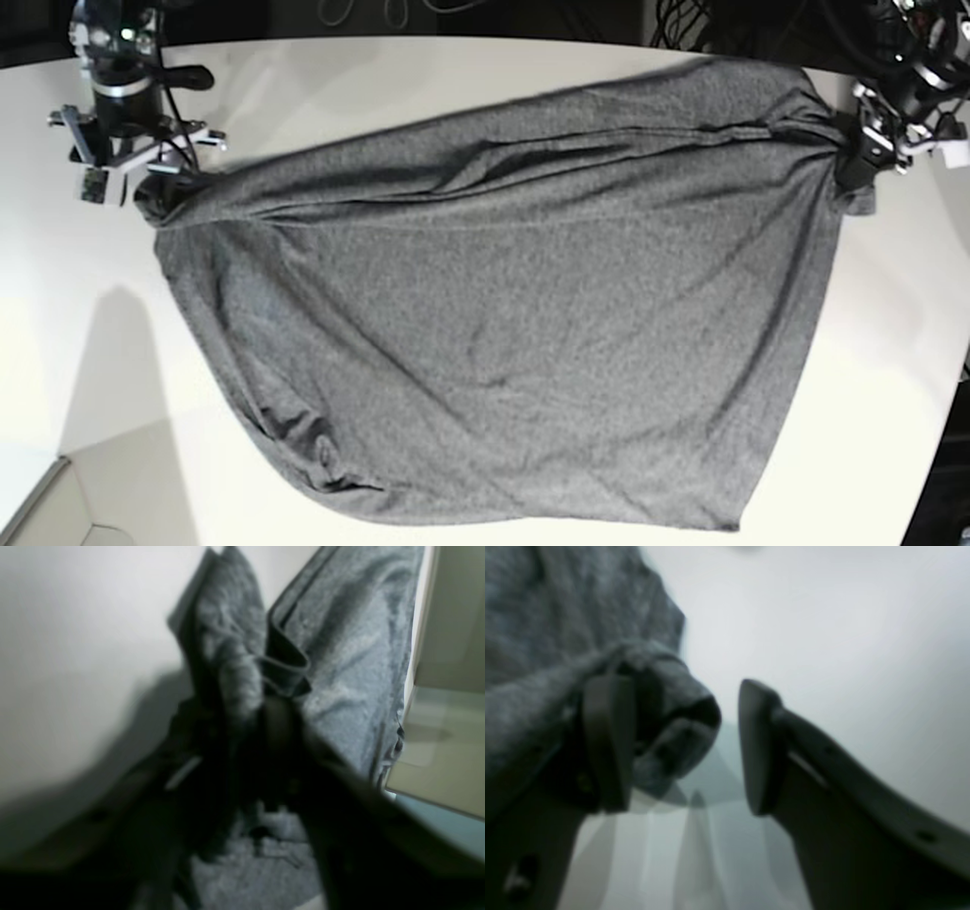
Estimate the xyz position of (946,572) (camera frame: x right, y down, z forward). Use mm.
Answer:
(140, -100, 224)

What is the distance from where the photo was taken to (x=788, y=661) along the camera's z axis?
0.178 metres

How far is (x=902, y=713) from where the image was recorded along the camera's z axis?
18.5cm

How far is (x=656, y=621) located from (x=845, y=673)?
0.105 metres

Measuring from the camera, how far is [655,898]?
5.08 inches

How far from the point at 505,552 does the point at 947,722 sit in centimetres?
24.2

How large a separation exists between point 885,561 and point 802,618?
77 mm

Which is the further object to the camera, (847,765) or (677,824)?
(677,824)

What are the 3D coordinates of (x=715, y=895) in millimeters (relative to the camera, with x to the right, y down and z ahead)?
(-5, 70, 135)

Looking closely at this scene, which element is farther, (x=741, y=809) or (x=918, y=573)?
(x=918, y=573)

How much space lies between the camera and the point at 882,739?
0.581 ft

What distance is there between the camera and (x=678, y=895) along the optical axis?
131 mm

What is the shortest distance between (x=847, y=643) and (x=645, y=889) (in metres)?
0.164

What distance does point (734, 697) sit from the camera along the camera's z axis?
16.4cm

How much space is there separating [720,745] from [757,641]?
0.205ft

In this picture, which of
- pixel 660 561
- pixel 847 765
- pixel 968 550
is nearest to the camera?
pixel 847 765

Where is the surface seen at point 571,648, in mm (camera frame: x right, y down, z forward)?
(-70, -36, 137)

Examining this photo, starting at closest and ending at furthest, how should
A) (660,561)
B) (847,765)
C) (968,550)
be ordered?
(847,765) < (660,561) < (968,550)

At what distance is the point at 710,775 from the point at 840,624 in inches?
4.56

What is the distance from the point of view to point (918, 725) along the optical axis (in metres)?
0.185

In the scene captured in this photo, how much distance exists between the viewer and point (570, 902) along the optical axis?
0.121 m

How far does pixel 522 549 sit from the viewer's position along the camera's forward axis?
0.464ft

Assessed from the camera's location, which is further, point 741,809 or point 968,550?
point 968,550
